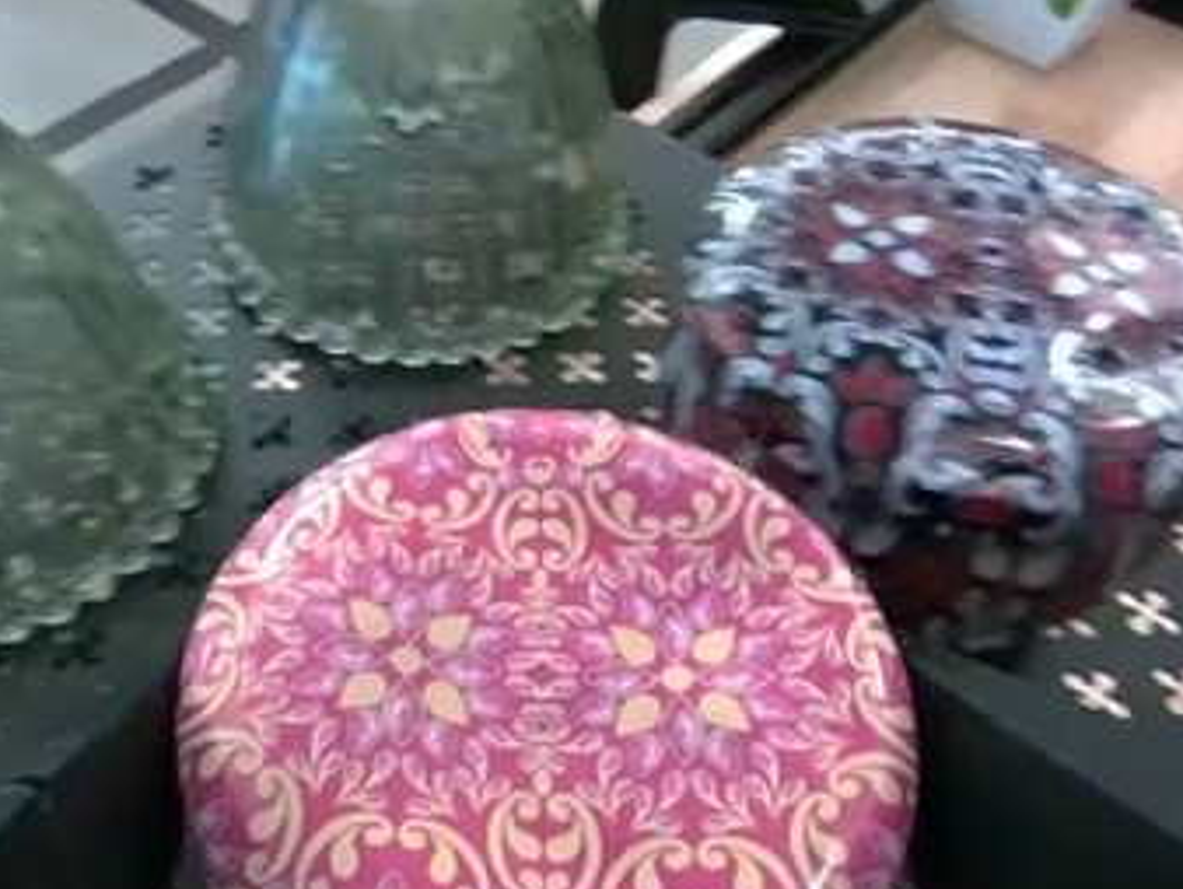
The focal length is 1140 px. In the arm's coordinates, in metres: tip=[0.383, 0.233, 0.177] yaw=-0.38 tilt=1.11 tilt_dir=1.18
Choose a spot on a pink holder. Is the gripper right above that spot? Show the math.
Pink holder: at (551, 708)
Spot straight below the gripper: (544, 712)
Offset right in the picture ≈ -0.002 m
Offset up in the picture ≈ -0.009 m
Picture right, in the arm's axes = (cos(yaw), sin(yaw)) = (cos(-0.38), sin(-0.38)) = (0.929, -0.371)
Picture up, in the arm's axes = (-sin(yaw), cos(yaw)) = (0.371, 0.929)
Move = offset right × picture right + offset up × picture up = -0.002 × (0.929, -0.371) + (-0.009) × (0.371, 0.929) = (-0.005, -0.008) m
New position = tip + move = (0.383, 0.233) + (-0.005, -0.008) = (0.378, 0.225) m
Length of the move = √((-0.005)² + (-0.008)²) = 0.009 m
Lined up (within 0.02 m)? 0.009 < 0.02, so yes
